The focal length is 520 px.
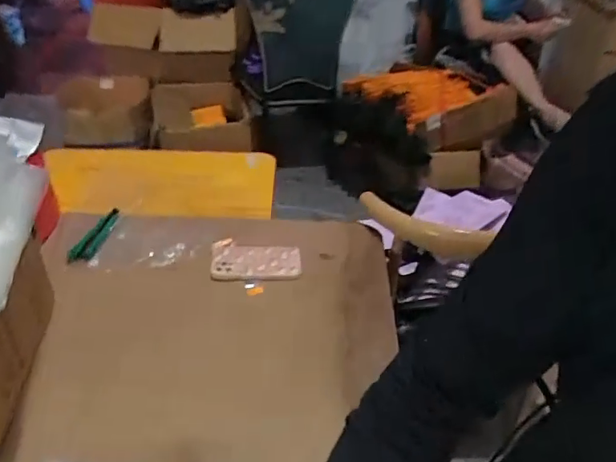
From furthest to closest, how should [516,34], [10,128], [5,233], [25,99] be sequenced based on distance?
1. [25,99]
2. [516,34]
3. [10,128]
4. [5,233]

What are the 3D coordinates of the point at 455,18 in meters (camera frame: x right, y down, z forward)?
(0.576, -0.830, 2.034)

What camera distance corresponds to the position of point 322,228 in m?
0.998

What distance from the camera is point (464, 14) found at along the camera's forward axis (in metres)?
2.020

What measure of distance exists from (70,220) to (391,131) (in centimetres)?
123.2

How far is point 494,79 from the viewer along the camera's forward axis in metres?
1.920

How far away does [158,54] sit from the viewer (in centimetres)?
211.0

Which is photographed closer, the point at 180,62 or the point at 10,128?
the point at 10,128

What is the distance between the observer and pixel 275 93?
1972mm

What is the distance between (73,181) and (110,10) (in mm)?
1205

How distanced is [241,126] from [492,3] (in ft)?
3.595

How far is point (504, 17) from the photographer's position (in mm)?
2125

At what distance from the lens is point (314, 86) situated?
1.921 m

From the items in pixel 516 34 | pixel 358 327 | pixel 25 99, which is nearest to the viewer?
pixel 358 327

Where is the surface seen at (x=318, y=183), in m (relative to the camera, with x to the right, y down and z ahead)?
(0.041, -0.192, 2.090)

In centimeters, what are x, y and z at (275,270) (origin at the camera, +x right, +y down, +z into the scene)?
(-5.6, 6.9, 89.8)

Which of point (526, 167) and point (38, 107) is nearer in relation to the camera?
point (526, 167)

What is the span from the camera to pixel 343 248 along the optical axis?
38.31 inches

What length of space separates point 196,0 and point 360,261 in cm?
147.2

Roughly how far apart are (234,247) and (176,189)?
0.280 metres

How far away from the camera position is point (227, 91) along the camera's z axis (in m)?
2.046

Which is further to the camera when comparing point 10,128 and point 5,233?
point 10,128

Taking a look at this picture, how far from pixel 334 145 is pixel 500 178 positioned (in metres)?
0.699
